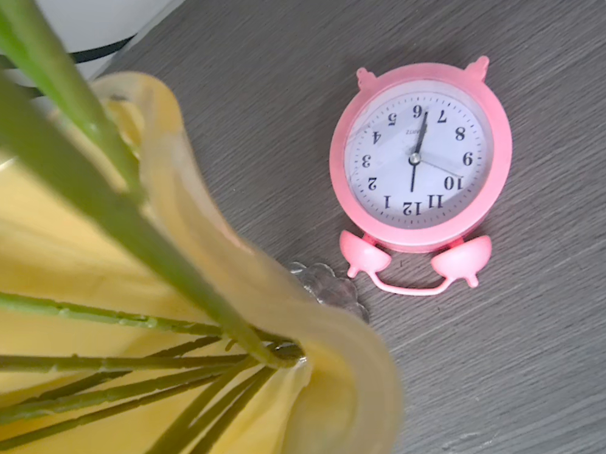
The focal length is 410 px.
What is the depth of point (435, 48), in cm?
28.7
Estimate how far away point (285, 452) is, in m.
0.080
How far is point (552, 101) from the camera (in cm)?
26.0
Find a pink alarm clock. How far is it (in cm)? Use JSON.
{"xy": [421, 145], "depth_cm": 25.8}
